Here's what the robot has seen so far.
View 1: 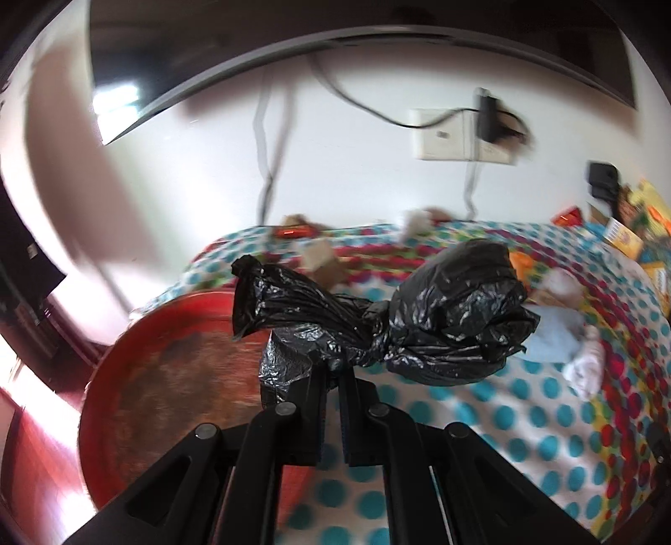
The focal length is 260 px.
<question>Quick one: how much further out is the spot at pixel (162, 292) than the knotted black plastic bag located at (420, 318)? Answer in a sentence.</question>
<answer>From the viewpoint, the spot at pixel (162, 292) is farther than the knotted black plastic bag located at (420, 318) by approximately 580 millimeters.</answer>
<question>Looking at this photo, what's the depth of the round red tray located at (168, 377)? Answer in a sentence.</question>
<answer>The z-distance from the camera to the round red tray located at (168, 377) is 263 millimeters.</answer>
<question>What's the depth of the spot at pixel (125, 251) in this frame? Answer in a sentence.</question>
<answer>Relative to the camera, the spot at pixel (125, 251) sits at a depth of 574 millimeters.</answer>
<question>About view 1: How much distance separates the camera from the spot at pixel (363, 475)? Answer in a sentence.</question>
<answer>From the look of it, the spot at pixel (363, 475) is 164 millimeters from the camera.</answer>
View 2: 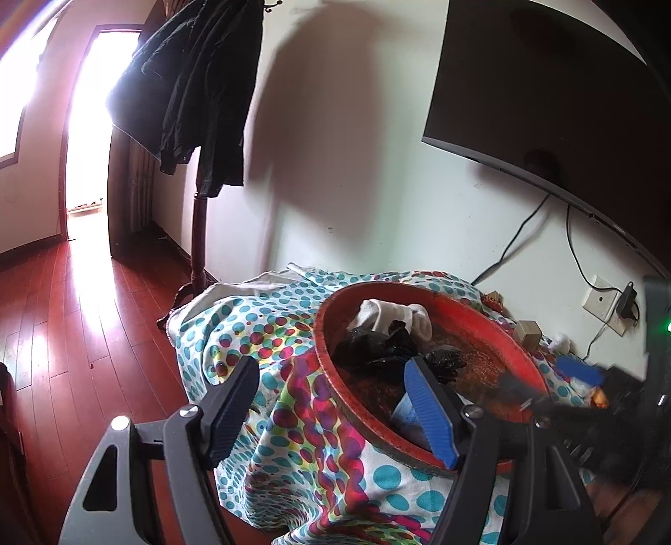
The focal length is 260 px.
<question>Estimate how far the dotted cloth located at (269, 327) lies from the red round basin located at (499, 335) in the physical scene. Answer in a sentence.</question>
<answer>The 3D distance between the red round basin located at (499, 335) and the dotted cloth located at (269, 327) comes to 407 millimeters.</answer>
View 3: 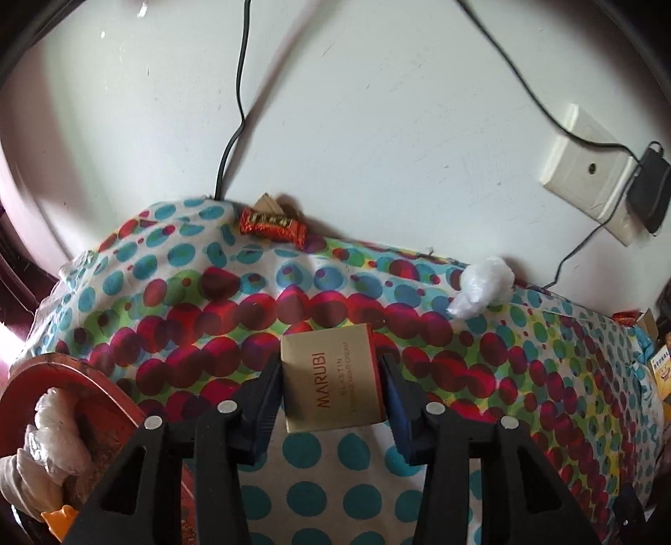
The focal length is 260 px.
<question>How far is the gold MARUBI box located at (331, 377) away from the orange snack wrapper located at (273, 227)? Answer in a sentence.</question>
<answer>Measured point to point, the gold MARUBI box located at (331, 377) and the orange snack wrapper located at (273, 227) are 169 millimeters apart.</answer>
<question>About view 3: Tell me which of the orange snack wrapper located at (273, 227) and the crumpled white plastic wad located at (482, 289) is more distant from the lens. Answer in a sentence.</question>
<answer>Of the orange snack wrapper located at (273, 227) and the crumpled white plastic wad located at (482, 289), the one farther from the camera is the orange snack wrapper.</answer>
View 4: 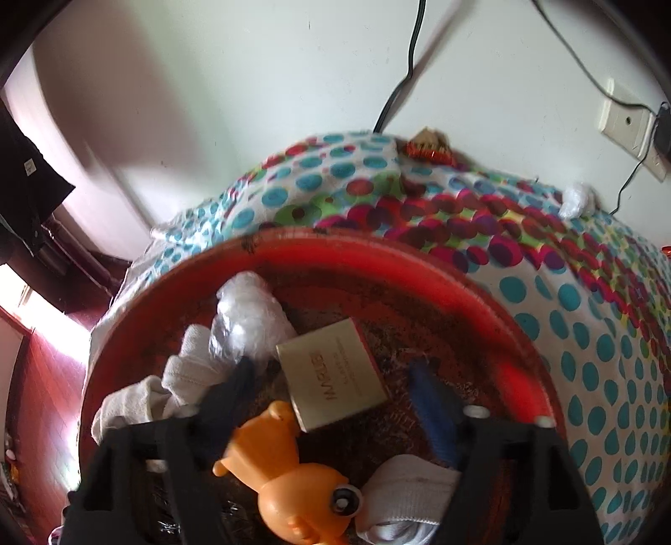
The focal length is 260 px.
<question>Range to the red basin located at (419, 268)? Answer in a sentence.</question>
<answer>Seen from the camera, the red basin located at (419, 268) lies at a depth of 149 millimeters.</answer>
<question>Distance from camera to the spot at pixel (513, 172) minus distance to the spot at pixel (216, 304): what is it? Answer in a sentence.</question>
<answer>From the viewpoint, the spot at pixel (513, 172) is farther than the spot at pixel (216, 304) by approximately 59 millimeters.</answer>
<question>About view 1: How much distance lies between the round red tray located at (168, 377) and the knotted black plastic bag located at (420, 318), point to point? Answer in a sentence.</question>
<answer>Taking depth into account, the round red tray located at (168, 377) and the knotted black plastic bag located at (420, 318) are 311 millimeters apart.</answer>
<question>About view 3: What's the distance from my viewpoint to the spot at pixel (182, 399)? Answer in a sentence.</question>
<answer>In camera coordinates, the spot at pixel (182, 399) has a depth of 145 millimeters.</answer>
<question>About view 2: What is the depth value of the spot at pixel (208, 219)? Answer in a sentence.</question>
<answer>From where the picture was taken, the spot at pixel (208, 219) is about 1259 millimeters away.</answer>
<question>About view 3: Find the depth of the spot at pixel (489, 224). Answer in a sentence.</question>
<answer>The camera sees the spot at pixel (489, 224) at a depth of 203 millimeters.</answer>
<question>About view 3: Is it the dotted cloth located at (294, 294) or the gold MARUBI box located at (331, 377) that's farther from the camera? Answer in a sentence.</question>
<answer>Given the dotted cloth located at (294, 294) and the gold MARUBI box located at (331, 377), the farther one from the lens is the dotted cloth.</answer>
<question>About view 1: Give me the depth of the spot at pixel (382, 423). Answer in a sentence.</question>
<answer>The distance between the lens and the spot at pixel (382, 423) is 67 millimeters.</answer>
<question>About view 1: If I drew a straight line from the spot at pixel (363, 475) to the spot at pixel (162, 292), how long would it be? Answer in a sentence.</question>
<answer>The distance separating the spot at pixel (363, 475) and the spot at pixel (162, 292) is roughly 750 millimeters.</answer>
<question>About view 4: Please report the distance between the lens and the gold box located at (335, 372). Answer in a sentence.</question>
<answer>Looking through the camera, the gold box located at (335, 372) is about 113 millimeters away.</answer>
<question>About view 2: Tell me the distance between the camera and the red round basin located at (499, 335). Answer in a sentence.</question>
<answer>Measured from the camera, the red round basin located at (499, 335) is 355 millimeters away.</answer>
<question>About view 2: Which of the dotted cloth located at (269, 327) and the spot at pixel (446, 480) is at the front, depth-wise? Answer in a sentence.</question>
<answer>Of the dotted cloth located at (269, 327) and the spot at pixel (446, 480), the lower depth value goes to the spot at pixel (446, 480).</answer>
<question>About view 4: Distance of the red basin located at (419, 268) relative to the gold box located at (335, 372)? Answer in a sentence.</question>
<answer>Between the gold box located at (335, 372) and the red basin located at (419, 268), the distance is 81 millimeters.</answer>
